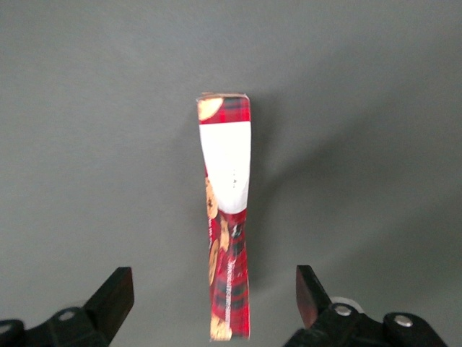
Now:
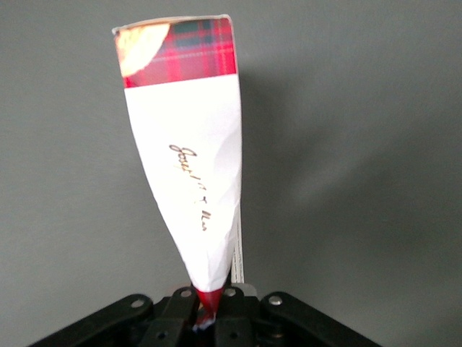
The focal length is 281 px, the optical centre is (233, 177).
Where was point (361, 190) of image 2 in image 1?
[307, 158]
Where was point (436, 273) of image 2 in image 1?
[356, 214]
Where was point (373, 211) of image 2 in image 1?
[315, 172]
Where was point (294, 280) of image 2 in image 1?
[261, 223]
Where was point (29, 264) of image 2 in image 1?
[56, 218]
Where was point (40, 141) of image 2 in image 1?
[66, 120]
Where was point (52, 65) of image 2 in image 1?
[77, 60]
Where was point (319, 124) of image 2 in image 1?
[279, 111]
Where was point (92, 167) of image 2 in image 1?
[109, 140]
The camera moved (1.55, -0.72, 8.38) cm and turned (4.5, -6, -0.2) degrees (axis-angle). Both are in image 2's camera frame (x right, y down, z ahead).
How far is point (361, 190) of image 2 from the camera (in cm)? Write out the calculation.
Same point in image 1: (307, 158)
Lens distortion: small
Corrected for the turn = (307, 158) rotated by (-4.5, 6, 0.2) degrees = (339, 180)
Shift in x = 339 - 361 = -22 px
Pixels from centre = 339 - 233 = 106 px
Depth = (focal length × move right - pixels from centre × move ahead) / shift = (281 × 1.55 - 106 × 8.38) / (-22) = (435.55 - 888.28) / (-22) = -452.73 / (-22) = 20.6 cm
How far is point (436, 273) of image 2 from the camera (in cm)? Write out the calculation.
Same point in image 1: (356, 214)
Lens distortion: small
Corrected for the turn = (356, 214) rotated by (-4.5, 6, 0.2) degrees = (395, 240)
Shift in x = 395 - 436 = -41 px
Pixels from centre = 395 - 233 = 162 px
Depth = (focal length × move right - pixels from centre × move ahead) / shift = (281 × 1.55 - 162 × 8.38) / (-41) = (435.55 - 1357.56) / (-41) = -922.01 / (-41) = 22.5 cm
